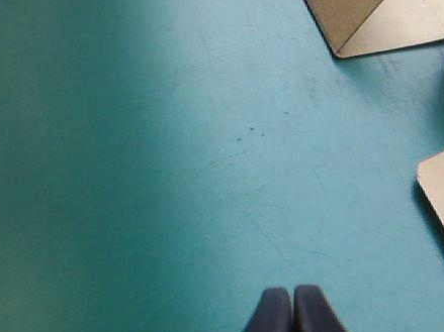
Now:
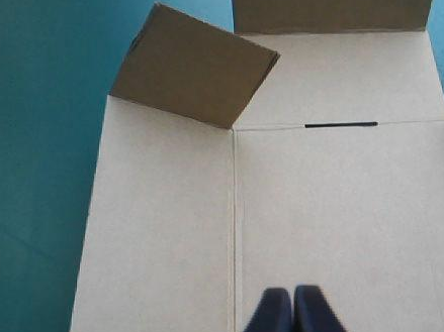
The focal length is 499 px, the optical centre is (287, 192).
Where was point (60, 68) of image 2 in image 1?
[39, 41]
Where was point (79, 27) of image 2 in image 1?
[64, 10]
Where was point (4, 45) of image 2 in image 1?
out of view
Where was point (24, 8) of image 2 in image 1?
out of view
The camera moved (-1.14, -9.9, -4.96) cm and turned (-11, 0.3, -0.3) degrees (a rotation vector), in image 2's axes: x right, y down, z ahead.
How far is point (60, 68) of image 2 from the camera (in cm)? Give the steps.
Match in image 1: (39, 41)
Lens distortion: small
Without the rotation = (39, 41) rotated by (11, -0.3, 0.3) degrees = (16, -74)
Disparity in y = -74 − 68 = -142 px
Pixels from centre = -74 − 192 = -266 px
Depth = (focal length × move down − pixels from centre × move ahead) / disparity = (499 × (-9.9) − (-266) × (-4.96)) / (-142) = (-4940.1 − 1319.36) / (-142) = -6259.46 / (-142) = 44.1 cm
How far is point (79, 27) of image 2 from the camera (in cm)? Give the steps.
Match in image 1: (64, 10)
Lens distortion: small
Without the rotation = (64, 10) rotated by (11, -0.3, 0.3) degrees = (40, -110)
Disparity in y = -110 − 27 = -137 px
Pixels from centre = -110 − 192 = -302 px
Depth = (focal length × move down − pixels from centre × move ahead) / disparity = (499 × (-9.9) − (-302) × (-4.96)) / (-137) = (-4940.1 − 1497.92) / (-137) = -6438.02 / (-137) = 47.0 cm
